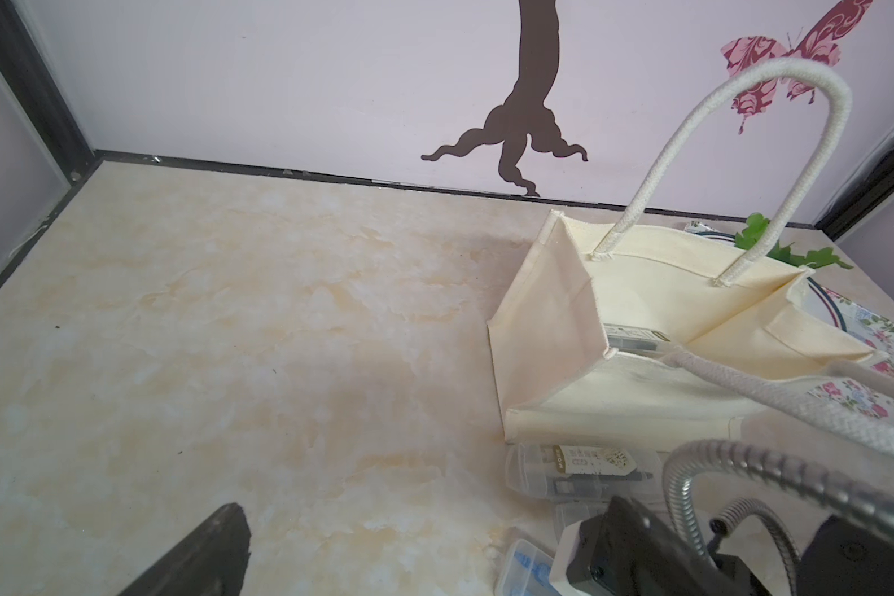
forward distance from fingertips along the tool axis to the canvas bag at x=661, y=278	25.6 cm
the canvas bag at x=661, y=278 sideways distance from gripper	right: 21.6 cm
